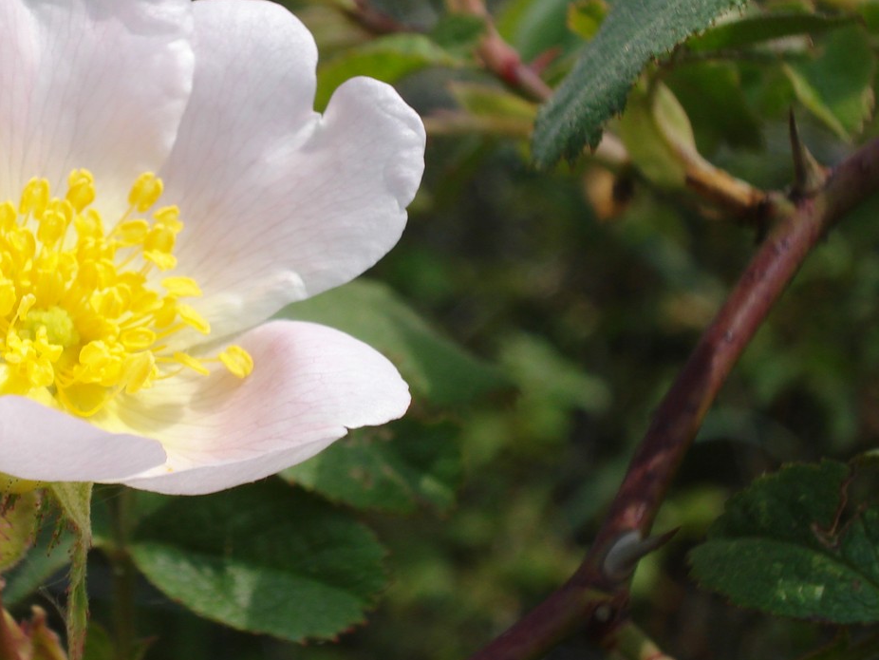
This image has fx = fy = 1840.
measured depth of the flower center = 4.8 inches
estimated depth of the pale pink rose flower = 4.8 inches
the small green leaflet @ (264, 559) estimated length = 0.6 inches
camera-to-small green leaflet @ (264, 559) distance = 4.7 inches
